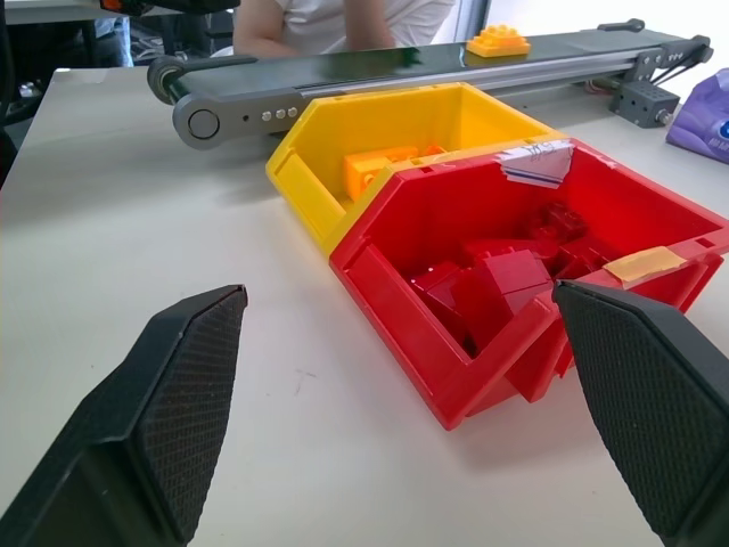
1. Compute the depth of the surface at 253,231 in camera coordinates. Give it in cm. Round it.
Around 32 centimetres.
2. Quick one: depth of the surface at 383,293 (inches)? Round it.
Around 9 inches.
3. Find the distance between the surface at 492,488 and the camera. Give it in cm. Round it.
Around 19 centimetres.
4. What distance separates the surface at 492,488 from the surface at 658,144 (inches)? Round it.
Around 19 inches.
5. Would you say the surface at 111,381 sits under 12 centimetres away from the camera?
Yes.
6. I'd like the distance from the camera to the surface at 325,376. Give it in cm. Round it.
Around 22 centimetres.
